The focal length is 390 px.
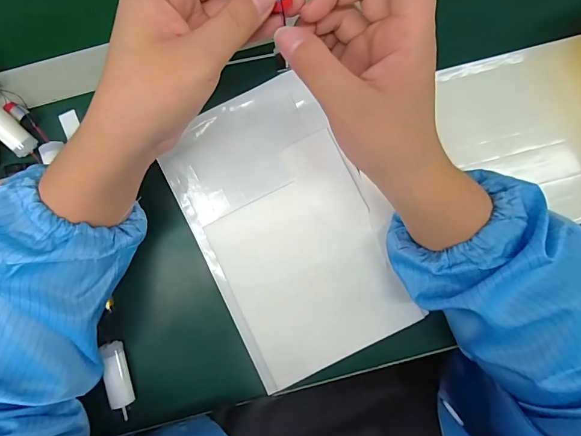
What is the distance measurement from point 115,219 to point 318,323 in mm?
187

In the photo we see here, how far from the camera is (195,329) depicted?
1.101 feet

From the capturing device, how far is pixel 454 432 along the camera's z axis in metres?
0.297

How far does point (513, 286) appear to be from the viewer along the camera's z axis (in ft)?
0.897

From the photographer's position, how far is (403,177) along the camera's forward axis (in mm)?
249

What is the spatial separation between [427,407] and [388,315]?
2.80 inches

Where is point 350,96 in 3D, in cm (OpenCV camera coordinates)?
(3.4, -7.2, 22.9)

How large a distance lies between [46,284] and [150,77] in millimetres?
138

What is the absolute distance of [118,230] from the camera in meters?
0.240

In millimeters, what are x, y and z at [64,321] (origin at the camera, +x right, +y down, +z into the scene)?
(-141, 64, 233)

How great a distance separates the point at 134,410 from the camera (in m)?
0.320

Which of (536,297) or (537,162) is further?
(537,162)

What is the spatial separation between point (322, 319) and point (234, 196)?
127 millimetres

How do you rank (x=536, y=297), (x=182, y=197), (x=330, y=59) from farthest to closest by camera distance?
(x=182, y=197), (x=536, y=297), (x=330, y=59)

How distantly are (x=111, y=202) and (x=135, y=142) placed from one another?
0.045 m

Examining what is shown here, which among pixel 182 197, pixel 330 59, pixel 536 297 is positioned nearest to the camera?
pixel 330 59

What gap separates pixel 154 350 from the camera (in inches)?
12.96

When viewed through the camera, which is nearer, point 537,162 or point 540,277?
point 540,277

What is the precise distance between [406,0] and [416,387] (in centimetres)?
31.0

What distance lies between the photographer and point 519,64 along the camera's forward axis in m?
0.357

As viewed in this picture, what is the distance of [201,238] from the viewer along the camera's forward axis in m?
0.332

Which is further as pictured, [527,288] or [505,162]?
[505,162]

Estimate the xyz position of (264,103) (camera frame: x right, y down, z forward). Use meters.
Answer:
(-0.024, -0.099, 0.328)
